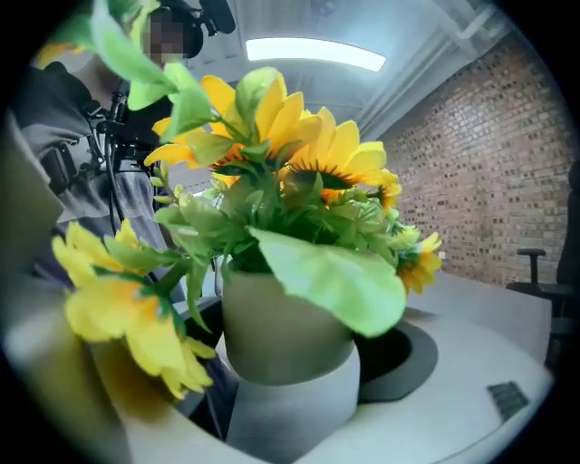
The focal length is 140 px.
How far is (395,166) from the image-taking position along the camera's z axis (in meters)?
1.718

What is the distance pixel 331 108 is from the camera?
177.2 centimetres

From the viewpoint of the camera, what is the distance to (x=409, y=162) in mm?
1450

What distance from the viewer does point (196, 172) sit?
2458 millimetres

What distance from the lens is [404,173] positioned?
1.583m

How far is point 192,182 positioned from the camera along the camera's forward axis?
257.1 centimetres

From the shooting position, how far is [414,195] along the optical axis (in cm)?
150.8

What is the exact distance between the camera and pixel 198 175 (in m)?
2.514
